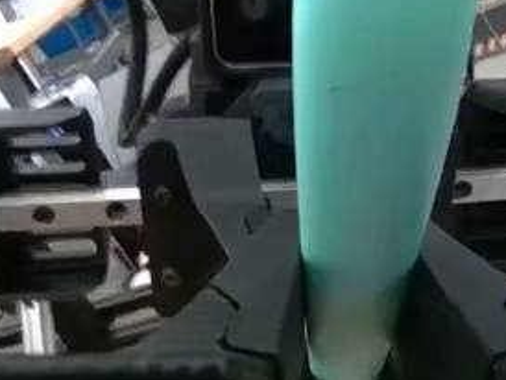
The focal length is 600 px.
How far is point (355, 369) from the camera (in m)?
0.102
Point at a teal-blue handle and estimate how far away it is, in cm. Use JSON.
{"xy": [366, 78], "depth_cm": 6.5}
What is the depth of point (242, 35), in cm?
17.6
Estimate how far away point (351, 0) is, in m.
0.060
